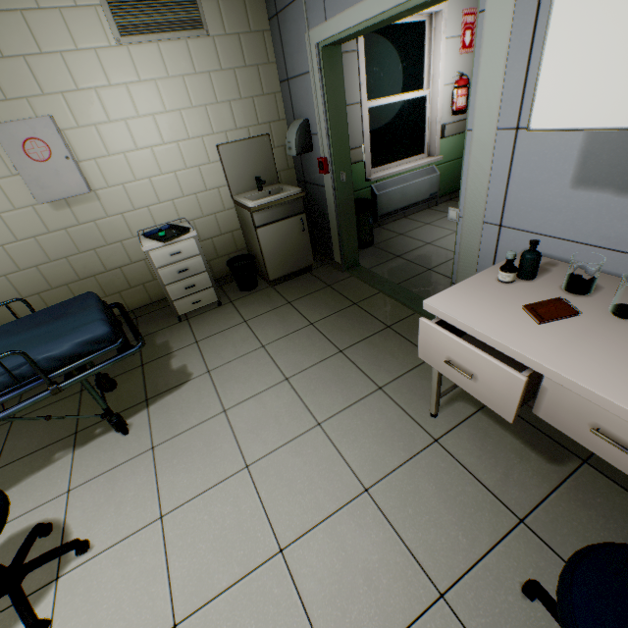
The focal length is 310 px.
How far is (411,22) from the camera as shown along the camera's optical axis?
388 centimetres

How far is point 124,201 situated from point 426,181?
397 cm

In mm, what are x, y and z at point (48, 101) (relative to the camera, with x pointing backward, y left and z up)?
(-2557, 2161, 1730)

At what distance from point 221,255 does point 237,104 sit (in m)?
1.59

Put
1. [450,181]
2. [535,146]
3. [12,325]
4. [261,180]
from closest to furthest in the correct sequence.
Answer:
[535,146], [12,325], [261,180], [450,181]

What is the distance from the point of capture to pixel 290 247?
11.6 ft

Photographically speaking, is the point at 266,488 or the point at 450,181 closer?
the point at 266,488

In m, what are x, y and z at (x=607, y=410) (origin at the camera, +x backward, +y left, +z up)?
(-0.99, -0.93, -0.30)

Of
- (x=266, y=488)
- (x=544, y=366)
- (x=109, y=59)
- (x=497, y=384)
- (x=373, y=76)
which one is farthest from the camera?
(x=373, y=76)

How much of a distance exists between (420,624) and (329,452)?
0.82 metres

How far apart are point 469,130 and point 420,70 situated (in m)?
3.37

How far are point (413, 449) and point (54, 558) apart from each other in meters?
1.90

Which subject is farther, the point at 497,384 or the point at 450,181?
the point at 450,181

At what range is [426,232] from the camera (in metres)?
4.31

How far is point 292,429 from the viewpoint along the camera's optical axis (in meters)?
2.04

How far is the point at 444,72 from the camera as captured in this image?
13.8ft

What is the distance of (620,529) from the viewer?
4.45ft

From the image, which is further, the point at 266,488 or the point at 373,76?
the point at 373,76

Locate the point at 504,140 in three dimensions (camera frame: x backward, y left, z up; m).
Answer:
(-1.61, -0.98, 0.89)

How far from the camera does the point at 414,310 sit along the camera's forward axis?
285 centimetres

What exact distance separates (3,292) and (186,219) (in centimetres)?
180

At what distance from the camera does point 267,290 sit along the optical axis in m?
3.64

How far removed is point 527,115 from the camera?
1.48m
